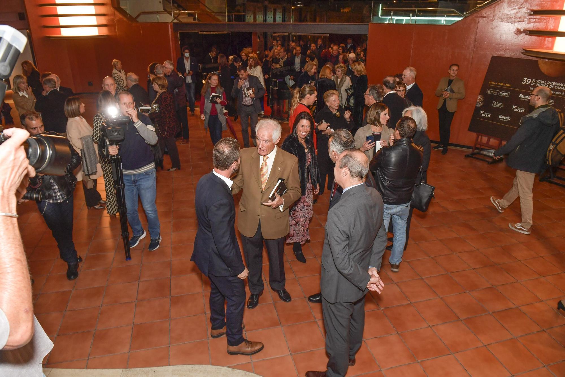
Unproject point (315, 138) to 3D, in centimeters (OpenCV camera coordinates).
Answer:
(42, -64, 490)

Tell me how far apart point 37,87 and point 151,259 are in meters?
6.57

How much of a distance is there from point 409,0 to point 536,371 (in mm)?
8027

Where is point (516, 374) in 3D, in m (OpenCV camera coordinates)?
(1.88, 1.49, 3.09)

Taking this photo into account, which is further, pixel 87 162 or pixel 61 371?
pixel 87 162

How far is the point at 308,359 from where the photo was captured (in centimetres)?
319

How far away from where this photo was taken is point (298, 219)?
4395mm

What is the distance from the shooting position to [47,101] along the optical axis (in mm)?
6168

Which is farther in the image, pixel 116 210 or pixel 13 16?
pixel 13 16

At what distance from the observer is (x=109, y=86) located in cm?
633

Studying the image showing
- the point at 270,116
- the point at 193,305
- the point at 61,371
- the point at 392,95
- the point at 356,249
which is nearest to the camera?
the point at 356,249

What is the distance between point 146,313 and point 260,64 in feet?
27.0

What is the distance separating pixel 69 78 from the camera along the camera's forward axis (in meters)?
13.7

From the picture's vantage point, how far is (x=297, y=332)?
347 centimetres

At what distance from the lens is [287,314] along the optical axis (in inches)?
145

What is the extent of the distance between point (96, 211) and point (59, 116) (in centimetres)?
189

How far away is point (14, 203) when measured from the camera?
1288mm

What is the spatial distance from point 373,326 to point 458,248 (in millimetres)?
1942

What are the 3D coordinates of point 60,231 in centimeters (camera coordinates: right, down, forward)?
(-229, 44, 395)

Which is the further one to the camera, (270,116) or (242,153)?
(270,116)

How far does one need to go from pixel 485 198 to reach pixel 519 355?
11.2 ft

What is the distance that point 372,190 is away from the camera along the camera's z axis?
8.42 ft

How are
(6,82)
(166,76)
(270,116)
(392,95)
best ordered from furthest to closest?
1. (270,116)
2. (166,76)
3. (392,95)
4. (6,82)
